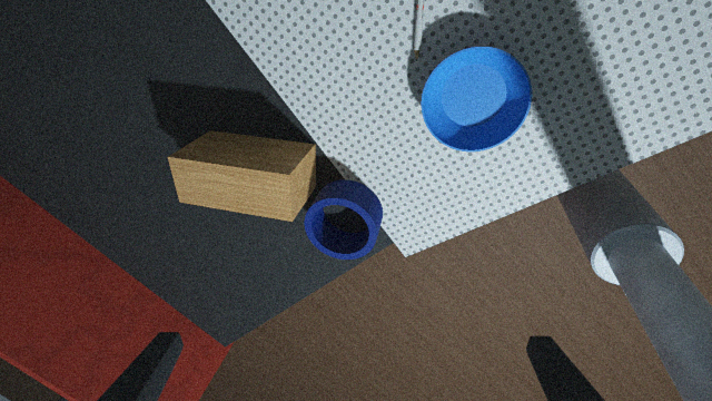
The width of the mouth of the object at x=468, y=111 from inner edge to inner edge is 100 millimeters.
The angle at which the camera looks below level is 56 degrees.
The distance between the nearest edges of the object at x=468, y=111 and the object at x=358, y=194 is 117 millimeters.
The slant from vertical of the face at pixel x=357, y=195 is 0 degrees.
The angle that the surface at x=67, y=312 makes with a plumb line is 0 degrees.
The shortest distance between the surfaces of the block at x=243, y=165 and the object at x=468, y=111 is 143 millimeters.
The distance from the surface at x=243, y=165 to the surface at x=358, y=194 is 141 millimeters.
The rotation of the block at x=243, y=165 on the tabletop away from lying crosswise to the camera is 2 degrees.
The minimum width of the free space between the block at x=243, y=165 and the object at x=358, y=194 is 8 millimeters.
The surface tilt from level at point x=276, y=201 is 0 degrees.
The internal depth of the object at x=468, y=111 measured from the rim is 25 millimeters.
